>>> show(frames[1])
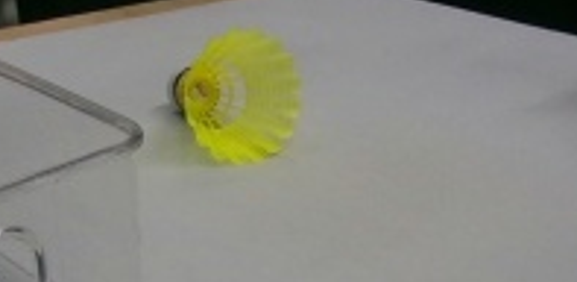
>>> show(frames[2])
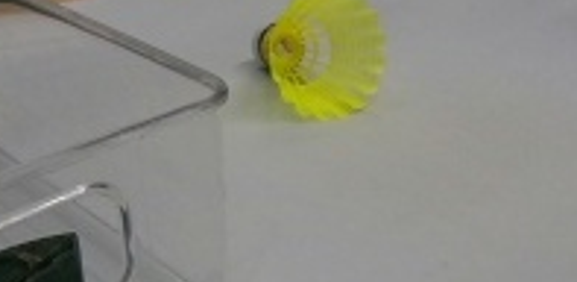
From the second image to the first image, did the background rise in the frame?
no
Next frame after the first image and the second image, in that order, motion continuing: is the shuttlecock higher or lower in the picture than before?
higher
